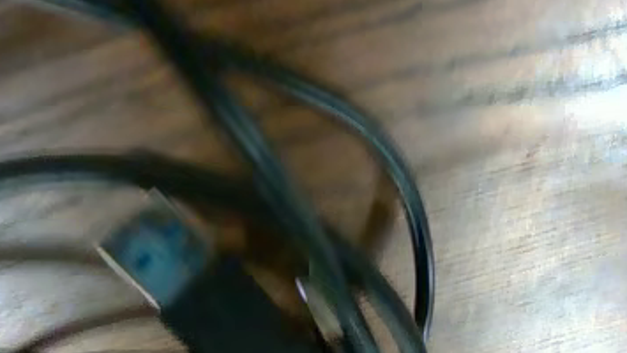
point 359,133 depth (from camera): 8.9 cm
point 530,304 camera distance: 12.1 cm
range to point 597,191: 10.5 cm
point 576,32 depth (from camera): 8.5 cm
point 465,322 farther than point 585,66 by: 3.2 cm
point 354,117 observed depth: 8.7 cm
